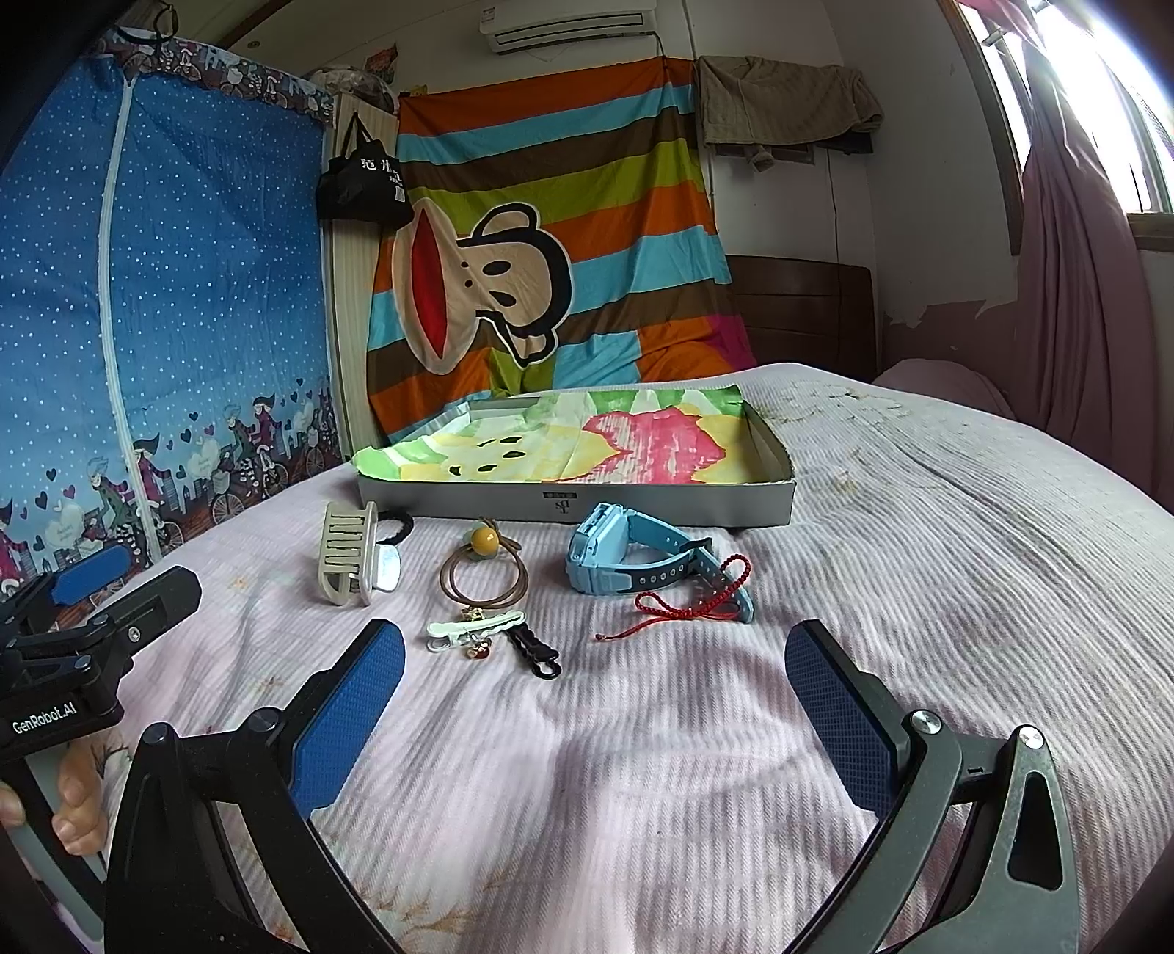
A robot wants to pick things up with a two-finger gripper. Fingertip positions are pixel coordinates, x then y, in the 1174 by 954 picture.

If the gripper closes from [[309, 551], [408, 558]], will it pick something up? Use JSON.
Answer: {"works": true}

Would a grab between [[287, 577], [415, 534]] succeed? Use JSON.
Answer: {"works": true}

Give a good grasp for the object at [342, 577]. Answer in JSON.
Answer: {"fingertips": [[313, 554], [398, 568]]}

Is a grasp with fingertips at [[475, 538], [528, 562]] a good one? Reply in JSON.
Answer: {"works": true}

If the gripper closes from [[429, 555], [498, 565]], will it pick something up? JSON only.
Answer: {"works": false, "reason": "slips"}

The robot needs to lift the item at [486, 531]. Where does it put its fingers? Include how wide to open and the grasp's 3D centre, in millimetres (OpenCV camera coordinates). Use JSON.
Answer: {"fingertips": [[450, 547], [546, 554]], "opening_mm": 66, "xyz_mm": [-59, 36, 280]}

